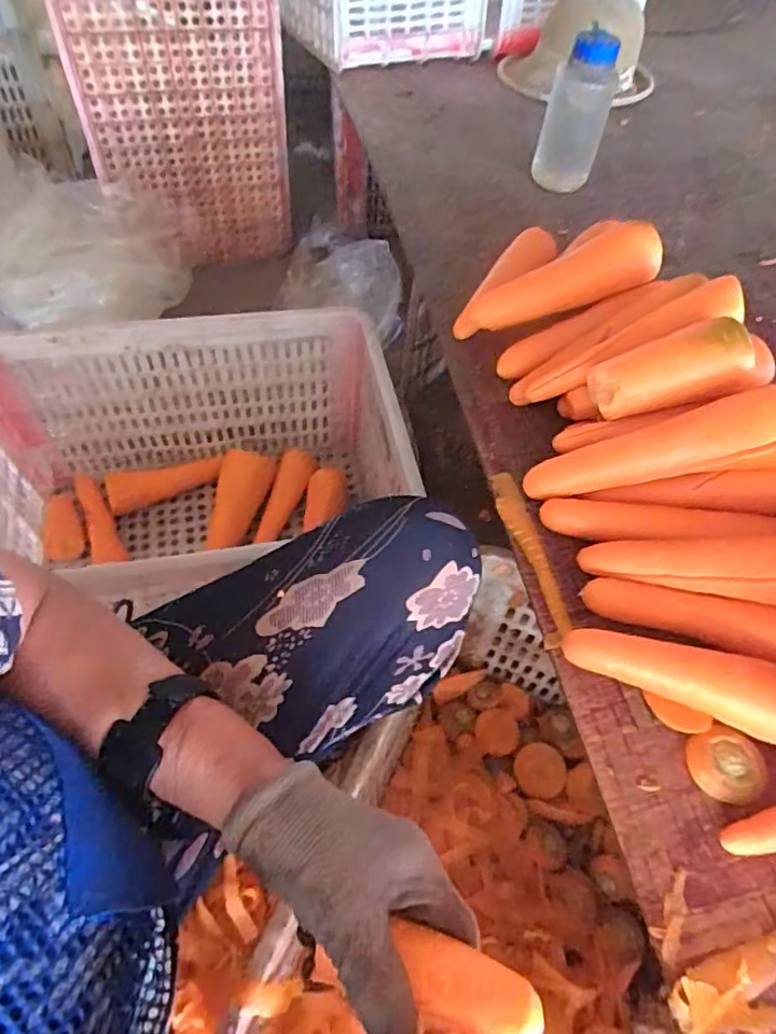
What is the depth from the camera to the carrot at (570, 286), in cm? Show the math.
Opposite edges: (455, 323), (661, 240)
Actual size across the line of sight ≈ 23.7 cm
Size in the image = √((661 − 455)² + (323 − 240)²) = 222 px
Focal length ≈ 610 px
Depth = focal length × actual size ÷ size in the image = 610 × 23.7 ÷ 222 = 65.1 cm
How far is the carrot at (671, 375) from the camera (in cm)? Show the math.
Opposite edges: (589, 394), (753, 343)
Actual size across the line of sight ≈ 15.2 cm
Size in the image = √((753 − 589)² + (394 − 343)²) = 172 px
Depth = focal length × actual size ÷ size in the image = 610 × 15.2 ÷ 172 = 53.9 cm
